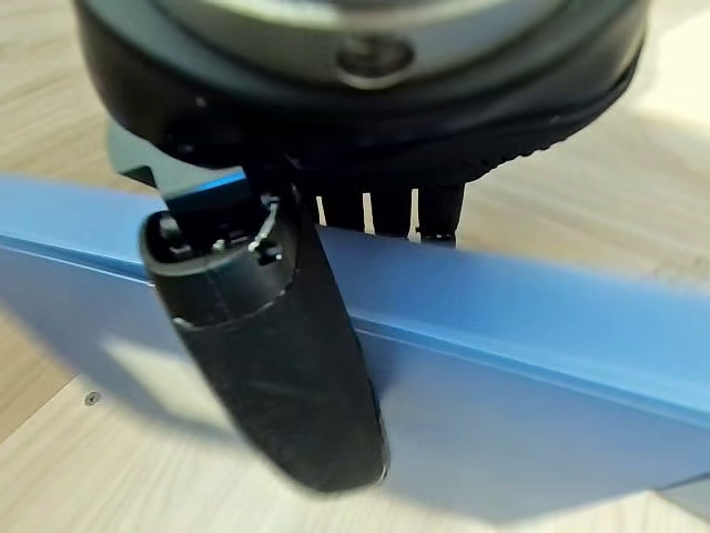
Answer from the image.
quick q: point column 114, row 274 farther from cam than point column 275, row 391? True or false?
True.
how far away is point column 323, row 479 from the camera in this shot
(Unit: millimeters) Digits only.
84
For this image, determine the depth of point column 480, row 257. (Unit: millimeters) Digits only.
91
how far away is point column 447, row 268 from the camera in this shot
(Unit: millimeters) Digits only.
90
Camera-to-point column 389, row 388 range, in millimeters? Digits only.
96
